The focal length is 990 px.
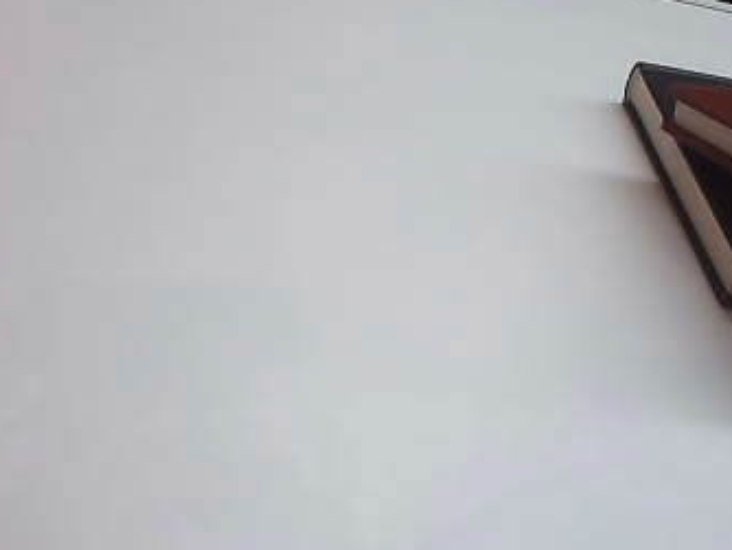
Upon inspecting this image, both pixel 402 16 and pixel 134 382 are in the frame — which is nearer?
pixel 134 382

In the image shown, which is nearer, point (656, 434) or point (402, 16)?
point (656, 434)

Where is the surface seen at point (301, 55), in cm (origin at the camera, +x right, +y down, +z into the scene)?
(-3.0, -10.4, 48.3)

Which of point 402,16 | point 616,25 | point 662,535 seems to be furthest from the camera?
point 616,25

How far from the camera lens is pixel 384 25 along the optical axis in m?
0.532

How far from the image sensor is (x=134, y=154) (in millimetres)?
389

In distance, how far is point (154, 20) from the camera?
0.480m

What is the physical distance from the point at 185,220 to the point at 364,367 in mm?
91

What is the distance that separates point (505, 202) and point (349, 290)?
99 millimetres

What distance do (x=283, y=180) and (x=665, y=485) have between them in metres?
0.186

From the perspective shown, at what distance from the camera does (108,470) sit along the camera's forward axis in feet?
0.883

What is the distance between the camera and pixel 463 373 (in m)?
0.323

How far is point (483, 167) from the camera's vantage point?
0.432 meters

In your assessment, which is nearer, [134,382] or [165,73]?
[134,382]

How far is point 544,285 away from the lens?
370 mm

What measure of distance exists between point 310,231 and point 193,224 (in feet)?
0.134

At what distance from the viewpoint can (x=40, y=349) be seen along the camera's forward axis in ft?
0.983

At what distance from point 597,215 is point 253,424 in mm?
197

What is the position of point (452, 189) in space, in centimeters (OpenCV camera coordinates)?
(3.6, -3.6, 41.3)

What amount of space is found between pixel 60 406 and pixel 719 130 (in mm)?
278

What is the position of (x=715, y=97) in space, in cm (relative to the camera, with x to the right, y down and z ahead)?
(15.7, -8.0, 43.6)

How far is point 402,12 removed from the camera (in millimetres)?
551

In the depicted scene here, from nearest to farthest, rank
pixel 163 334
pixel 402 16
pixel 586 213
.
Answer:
1. pixel 163 334
2. pixel 586 213
3. pixel 402 16
